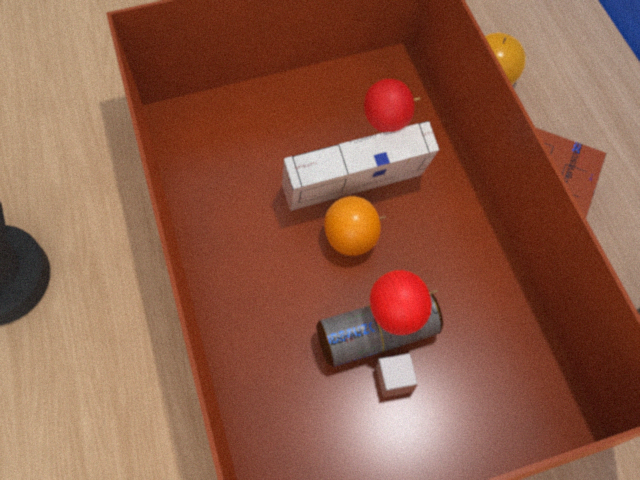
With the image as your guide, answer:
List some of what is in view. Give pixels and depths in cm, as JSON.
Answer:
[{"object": "cube", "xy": [396, 375], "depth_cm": 72.2}, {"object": "box", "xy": [358, 165], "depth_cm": 77.4}]

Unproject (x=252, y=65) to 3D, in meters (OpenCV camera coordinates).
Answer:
(-0.091, -0.237, 0.914)

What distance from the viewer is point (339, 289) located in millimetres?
802

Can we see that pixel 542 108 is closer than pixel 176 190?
No

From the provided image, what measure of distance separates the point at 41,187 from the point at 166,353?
283mm

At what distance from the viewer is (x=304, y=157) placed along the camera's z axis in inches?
30.36

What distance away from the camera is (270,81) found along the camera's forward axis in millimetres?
938

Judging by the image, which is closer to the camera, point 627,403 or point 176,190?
point 627,403

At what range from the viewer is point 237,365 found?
2.492 ft

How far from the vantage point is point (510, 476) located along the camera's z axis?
21.72 inches

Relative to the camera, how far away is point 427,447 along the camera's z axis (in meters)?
0.72

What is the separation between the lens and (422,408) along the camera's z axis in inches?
29.18

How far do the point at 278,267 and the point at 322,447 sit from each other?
21.6 centimetres

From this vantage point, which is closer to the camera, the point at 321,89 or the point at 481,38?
the point at 481,38

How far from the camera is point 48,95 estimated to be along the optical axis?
36.44 inches

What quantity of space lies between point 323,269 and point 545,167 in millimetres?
279

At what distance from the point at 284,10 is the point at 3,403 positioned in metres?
0.57

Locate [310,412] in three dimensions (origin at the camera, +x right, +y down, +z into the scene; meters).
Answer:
(-0.010, 0.189, 0.738)
